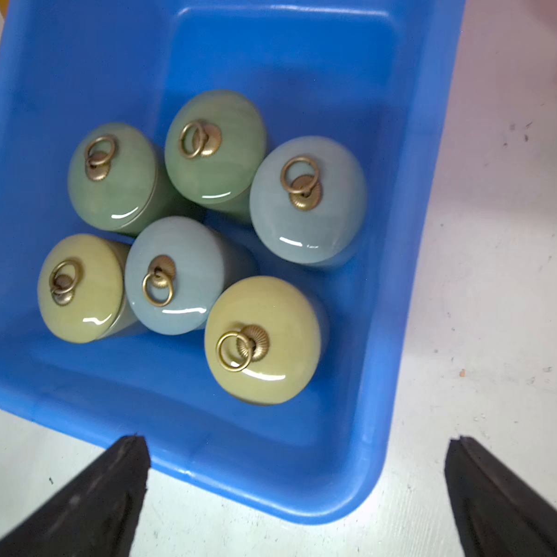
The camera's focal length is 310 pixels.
Operator: Give the lateral move that would center the gripper on the tea canister near (183, 263). Use inches. A rough figure will do.
Robot: Centering the tool tip on the tea canister near (183, 263) calls for a sideways translation of 3 inches left.
Operator: lateral offset of the yellow canister near (83, 308) from the gripper fingers? Use inches. A rough figure will do.
Robot: To be in line with the yellow canister near (83, 308), the fingertips should slide 7 inches left.
Operator: Does the TCP fall short of the tea canister near (183, 263) after 7 inches along its heading?
Robot: no
Operator: what's the forward distance to the yellow canister near (83, 308) from the fingertips along the gripper's axis
Use inches. A rough figure will do.
Robot: The forward distance from the fingertips along the gripper's pointing direction to the yellow canister near (83, 308) is 5 inches.
